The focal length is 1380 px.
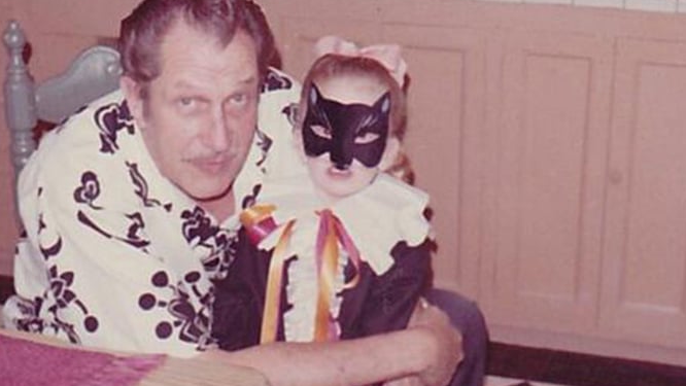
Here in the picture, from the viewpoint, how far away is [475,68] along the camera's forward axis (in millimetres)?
2957

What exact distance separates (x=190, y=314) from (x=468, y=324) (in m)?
0.42

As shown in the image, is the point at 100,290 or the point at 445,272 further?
the point at 445,272

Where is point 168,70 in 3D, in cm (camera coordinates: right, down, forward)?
(-21, -15, 165)

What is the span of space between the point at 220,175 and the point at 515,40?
4.40ft

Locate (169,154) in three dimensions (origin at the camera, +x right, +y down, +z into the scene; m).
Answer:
(-0.21, -0.05, 1.69)

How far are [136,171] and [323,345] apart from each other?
0.32m

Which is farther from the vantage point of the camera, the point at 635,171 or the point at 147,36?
the point at 635,171

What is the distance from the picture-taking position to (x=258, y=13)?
171cm

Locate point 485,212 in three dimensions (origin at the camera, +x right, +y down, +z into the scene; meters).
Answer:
(0.32, 0.04, 3.06)

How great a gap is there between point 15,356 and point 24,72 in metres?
0.65

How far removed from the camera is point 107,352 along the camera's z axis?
4.20 feet

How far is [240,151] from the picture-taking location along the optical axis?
1721 mm

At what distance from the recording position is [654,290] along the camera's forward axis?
3001 mm

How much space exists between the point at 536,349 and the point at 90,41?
4.13ft

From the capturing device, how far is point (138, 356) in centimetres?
127

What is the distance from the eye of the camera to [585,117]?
9.58 ft

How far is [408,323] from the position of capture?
180 cm

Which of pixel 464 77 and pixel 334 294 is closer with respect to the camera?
pixel 334 294

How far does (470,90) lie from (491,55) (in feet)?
0.31

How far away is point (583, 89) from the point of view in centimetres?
290
